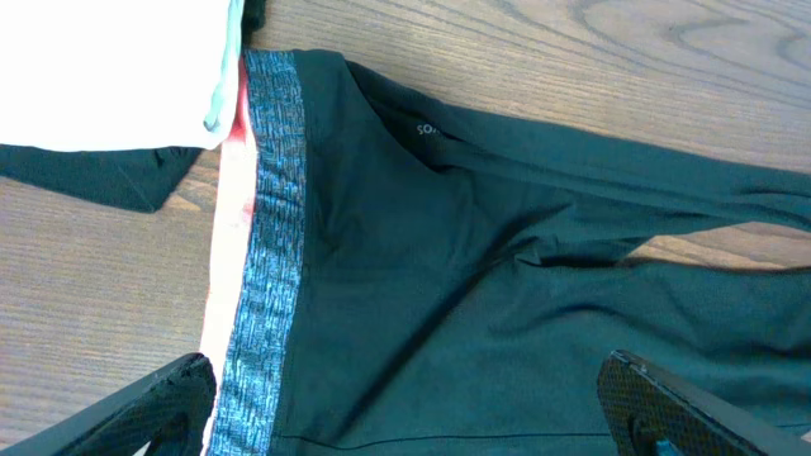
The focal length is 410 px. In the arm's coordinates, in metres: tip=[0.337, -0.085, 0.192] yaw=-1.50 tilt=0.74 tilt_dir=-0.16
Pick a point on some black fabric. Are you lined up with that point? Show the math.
Black fabric: pixel (128, 179)
Where the gripper would land if it went straight down: (347, 350)
Error right in the picture ~ -0.152 m
Error up in the picture ~ 0.111 m
Picture right, in the arm's axes = (cos(yaw), sin(yaw)) = (cos(-1.50), sin(-1.50)) = (0.071, -0.997)
Picture up, in the arm's axes = (-sin(yaw), cos(yaw)) = (0.997, 0.071)
Move = error right * picture right + error up * picture up = -0.152 * (0.071, -0.997) + 0.111 * (0.997, 0.071) = (0.100, 0.159) m
Target = tip + move = (0.337, -0.085) + (0.100, 0.159) = (0.437, 0.074) m
Length of the move = sqrt(0.100**2 + 0.159**2) = 0.188 m
Lined up (within 0.02 m)? 0.188 >= 0.02, so no
